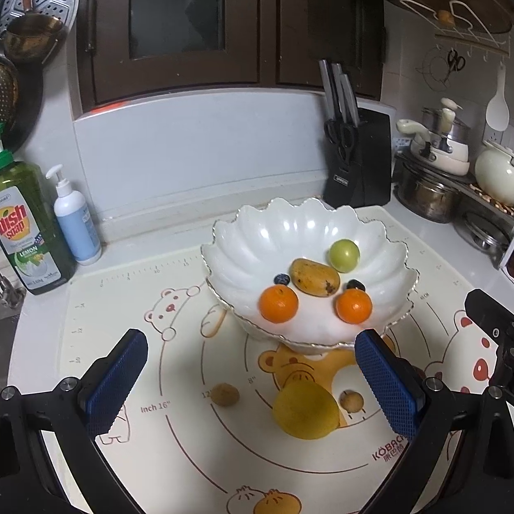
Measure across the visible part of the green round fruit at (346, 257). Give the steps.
True size: about 5.0 cm
Opposite edges: (330, 245), (357, 265)
Size in the image = sqrt((357 - 330)^2 + (265 - 245)^2) = 34 px
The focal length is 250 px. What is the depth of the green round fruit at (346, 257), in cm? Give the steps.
Distance = focal length * true size / size in the image = 250 * 5.0 / 34 = 36.8 cm
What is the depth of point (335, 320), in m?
0.30
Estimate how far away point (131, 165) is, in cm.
39.9
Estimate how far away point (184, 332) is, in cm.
29.9
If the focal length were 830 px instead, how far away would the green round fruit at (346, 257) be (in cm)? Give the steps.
Distance = focal length * true size / size in the image = 830 * 5.0 / 34 = 122.1 cm
